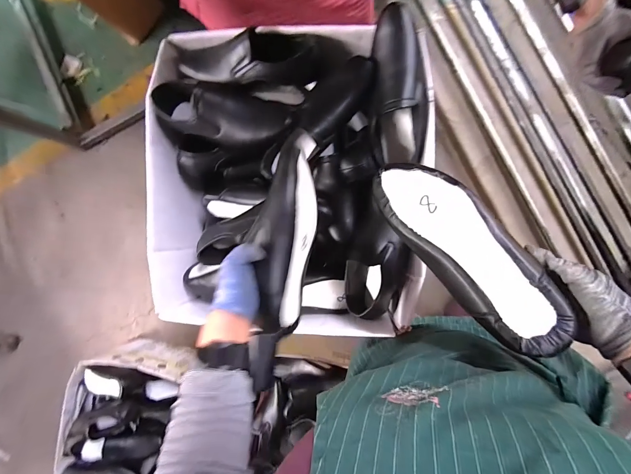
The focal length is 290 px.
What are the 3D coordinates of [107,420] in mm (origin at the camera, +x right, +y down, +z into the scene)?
(-736, 646, 1030)

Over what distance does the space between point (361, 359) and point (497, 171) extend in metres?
1.058

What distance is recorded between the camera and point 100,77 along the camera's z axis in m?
1.494

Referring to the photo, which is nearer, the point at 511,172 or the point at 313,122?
the point at 313,122

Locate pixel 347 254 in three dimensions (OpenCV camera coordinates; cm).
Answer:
(7.0, 3.7, 63.3)

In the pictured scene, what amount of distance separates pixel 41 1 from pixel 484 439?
2468mm

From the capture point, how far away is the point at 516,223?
3.932ft

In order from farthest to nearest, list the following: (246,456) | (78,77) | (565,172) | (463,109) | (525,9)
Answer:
(78,77)
(463,109)
(565,172)
(525,9)
(246,456)

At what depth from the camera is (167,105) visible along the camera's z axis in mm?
631

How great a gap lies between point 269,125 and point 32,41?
1.714 metres

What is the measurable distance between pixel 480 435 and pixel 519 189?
3.834ft

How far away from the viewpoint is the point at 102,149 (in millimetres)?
1504

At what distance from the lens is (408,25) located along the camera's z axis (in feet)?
1.683

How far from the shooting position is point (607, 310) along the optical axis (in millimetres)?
291

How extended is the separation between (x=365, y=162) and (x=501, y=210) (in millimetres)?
948

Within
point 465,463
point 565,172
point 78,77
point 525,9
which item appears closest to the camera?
point 465,463

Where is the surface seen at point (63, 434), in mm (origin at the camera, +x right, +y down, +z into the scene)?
(-926, 723, 1071)

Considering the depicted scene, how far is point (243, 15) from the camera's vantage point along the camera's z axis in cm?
70.2

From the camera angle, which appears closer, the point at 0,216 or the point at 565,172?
the point at 565,172

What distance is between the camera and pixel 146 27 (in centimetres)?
144.7

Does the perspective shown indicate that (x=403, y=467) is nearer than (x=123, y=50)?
Yes

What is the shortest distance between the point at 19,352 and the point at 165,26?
1875 millimetres

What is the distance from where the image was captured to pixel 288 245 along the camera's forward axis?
0.446 meters
